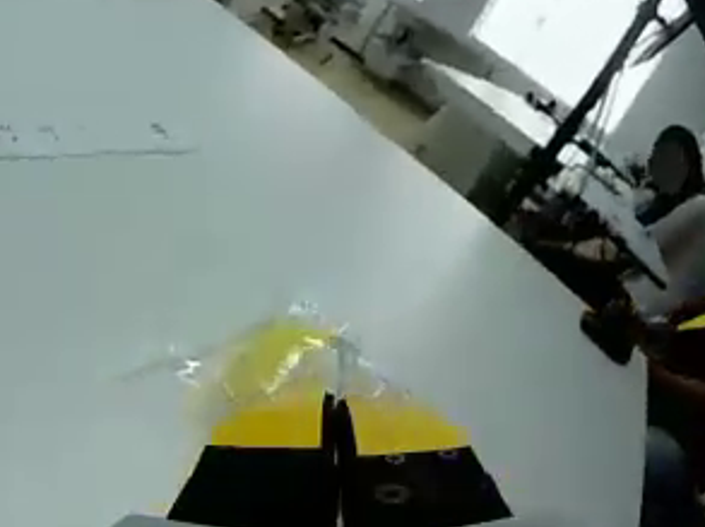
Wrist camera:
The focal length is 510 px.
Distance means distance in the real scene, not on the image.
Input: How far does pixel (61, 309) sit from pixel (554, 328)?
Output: Approximately 56.8 centimetres.
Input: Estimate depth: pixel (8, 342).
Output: Approximately 22.8 centimetres.
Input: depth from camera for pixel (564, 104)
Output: Approximately 439.3 centimetres.
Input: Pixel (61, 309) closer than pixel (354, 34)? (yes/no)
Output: Yes.
